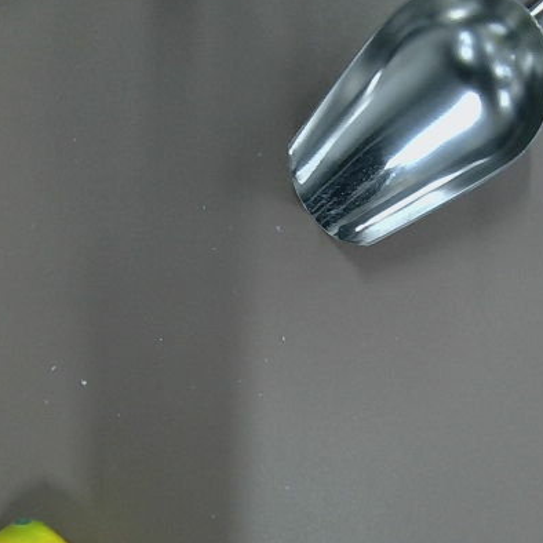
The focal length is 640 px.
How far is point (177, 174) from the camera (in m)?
0.367
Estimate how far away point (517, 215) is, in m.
0.366
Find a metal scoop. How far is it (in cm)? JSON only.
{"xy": [443, 99], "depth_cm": 34.0}
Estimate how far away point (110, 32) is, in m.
0.365
